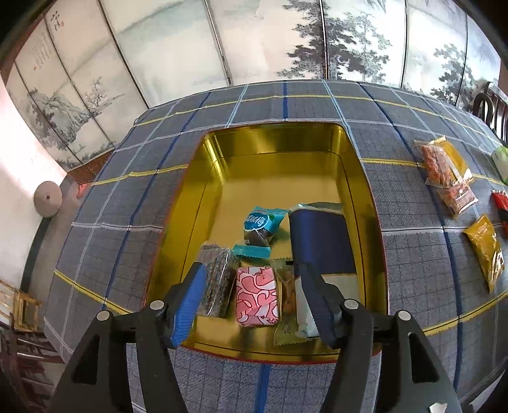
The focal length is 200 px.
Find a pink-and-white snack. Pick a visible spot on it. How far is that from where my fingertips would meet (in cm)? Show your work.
Where the fingertips would meet: at (252, 266), depth ≈ 13.1 cm
Pink-and-white snack: at (257, 295), depth ≈ 13.7 cm
Ahead = object depth − fingertip depth = 13.7 − 13.1 = 0.6 cm
Right of the fingertips ≈ 0.3 cm
Down from the fingertips ≈ 2.4 cm
Total distance = √(ahead² + right² + down²) = √(0.6² + 0.3² + 2.4²) = 2.5 cm
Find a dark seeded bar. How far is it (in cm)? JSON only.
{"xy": [217, 280], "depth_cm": 13.9}
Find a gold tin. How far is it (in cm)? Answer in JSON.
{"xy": [364, 196], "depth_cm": 15.0}
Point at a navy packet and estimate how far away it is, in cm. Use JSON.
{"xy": [320, 241], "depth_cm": 15.0}
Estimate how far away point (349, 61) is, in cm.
62.7
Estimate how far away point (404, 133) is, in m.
0.245
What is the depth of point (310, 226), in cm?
15.6
